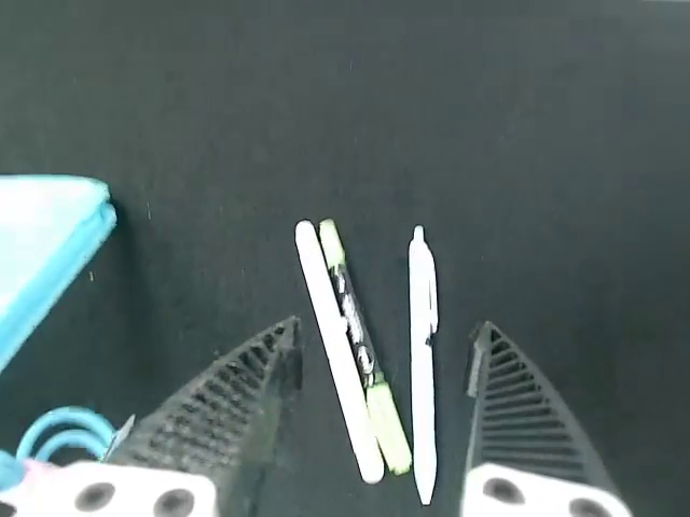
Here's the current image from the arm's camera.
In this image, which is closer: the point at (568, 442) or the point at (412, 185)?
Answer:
The point at (568, 442).
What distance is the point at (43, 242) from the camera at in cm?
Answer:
Approximately 24.3 cm.
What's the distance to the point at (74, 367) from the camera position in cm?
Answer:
Approximately 26.5 cm.
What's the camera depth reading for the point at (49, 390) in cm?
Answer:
Approximately 26.1 cm.
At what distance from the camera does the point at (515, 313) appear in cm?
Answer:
Approximately 27.0 cm.
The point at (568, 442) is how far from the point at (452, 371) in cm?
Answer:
Approximately 18.0 cm.
